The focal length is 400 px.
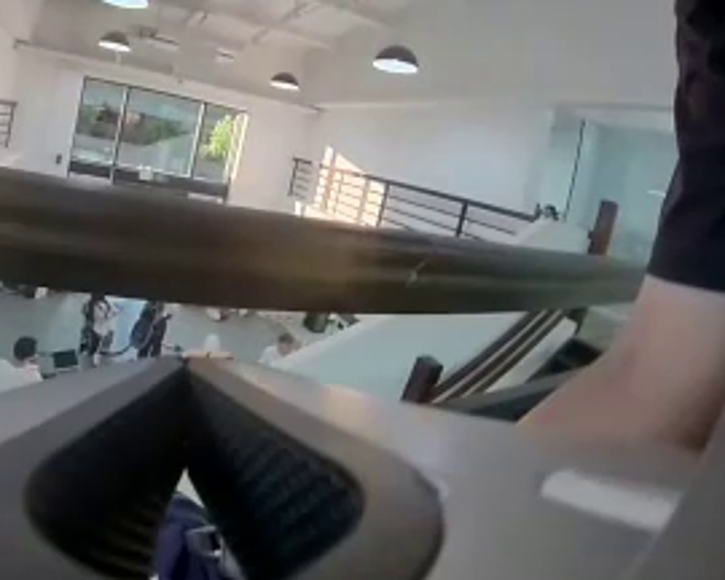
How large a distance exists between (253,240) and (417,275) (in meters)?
0.171

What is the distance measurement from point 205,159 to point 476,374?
20.793ft

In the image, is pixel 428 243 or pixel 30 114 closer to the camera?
pixel 428 243

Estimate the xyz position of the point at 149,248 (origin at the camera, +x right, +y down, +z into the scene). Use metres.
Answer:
(-0.143, -0.024, 0.254)

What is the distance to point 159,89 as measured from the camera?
6.207 metres

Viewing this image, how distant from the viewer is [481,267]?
471 mm

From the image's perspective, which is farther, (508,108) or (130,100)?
(130,100)

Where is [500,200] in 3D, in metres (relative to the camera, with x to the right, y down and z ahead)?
(1.658, -0.985, 5.051)

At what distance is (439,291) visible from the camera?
0.438m

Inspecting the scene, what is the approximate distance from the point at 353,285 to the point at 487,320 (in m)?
3.144

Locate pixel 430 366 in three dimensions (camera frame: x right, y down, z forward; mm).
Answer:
(426, 471, 2760)

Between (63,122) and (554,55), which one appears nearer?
(554,55)

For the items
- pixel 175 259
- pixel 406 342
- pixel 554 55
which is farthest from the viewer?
pixel 554 55

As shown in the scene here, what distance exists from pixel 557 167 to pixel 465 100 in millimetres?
1434

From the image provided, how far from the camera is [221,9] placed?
506.9cm

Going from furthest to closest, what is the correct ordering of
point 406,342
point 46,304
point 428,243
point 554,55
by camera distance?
point 46,304 → point 554,55 → point 406,342 → point 428,243

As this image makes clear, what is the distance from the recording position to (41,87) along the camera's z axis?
4.882 m

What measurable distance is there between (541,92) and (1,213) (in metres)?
4.909

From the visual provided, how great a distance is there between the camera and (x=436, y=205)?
5509 mm

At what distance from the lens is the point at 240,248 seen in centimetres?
29.5

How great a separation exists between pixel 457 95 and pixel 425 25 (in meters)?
1.157

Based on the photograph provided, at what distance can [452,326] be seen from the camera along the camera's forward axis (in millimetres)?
3079

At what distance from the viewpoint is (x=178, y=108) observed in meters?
6.595
